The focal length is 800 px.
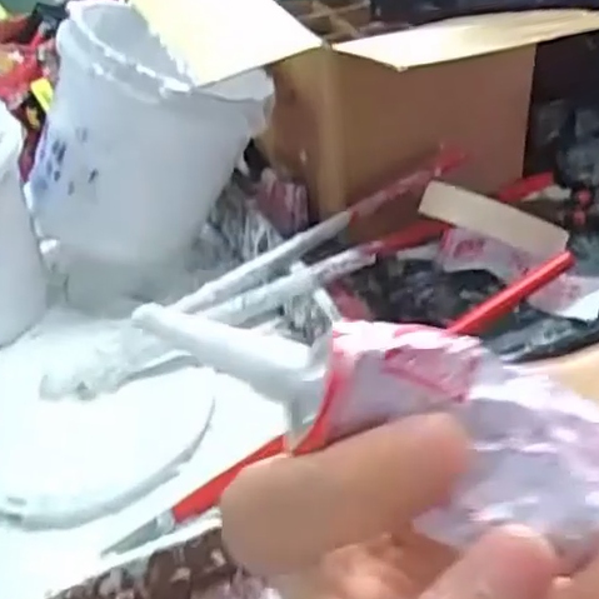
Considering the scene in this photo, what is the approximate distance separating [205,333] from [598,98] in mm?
502

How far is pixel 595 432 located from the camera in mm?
145

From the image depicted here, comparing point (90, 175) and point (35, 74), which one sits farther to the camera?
point (35, 74)

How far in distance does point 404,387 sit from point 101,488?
266 mm

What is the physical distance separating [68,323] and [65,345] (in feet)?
0.090

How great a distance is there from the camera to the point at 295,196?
51.1 centimetres

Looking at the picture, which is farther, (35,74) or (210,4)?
(35,74)

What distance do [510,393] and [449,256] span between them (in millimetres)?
329

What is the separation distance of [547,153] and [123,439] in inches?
13.42

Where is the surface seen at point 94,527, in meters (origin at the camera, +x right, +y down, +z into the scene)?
(-0.088, 0.096, 0.363)

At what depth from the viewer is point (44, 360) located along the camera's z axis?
44.2 centimetres

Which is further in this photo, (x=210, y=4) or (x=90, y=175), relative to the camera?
(x=210, y=4)

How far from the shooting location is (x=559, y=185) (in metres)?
0.511

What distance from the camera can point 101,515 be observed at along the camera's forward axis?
14.37 inches

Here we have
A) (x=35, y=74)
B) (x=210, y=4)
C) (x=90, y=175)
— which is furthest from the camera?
(x=35, y=74)

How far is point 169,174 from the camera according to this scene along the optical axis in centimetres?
44.3

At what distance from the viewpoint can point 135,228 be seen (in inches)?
18.23

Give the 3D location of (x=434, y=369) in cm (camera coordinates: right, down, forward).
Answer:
(2.3, 1.2, 14.0)

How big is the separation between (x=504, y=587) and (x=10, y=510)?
0.298m

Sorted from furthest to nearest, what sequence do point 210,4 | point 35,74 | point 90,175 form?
1. point 35,74
2. point 210,4
3. point 90,175

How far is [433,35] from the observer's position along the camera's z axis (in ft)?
1.355

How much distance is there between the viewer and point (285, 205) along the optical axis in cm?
51.3

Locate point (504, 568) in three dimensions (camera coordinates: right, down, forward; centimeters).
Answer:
(3.0, 3.9, 12.2)
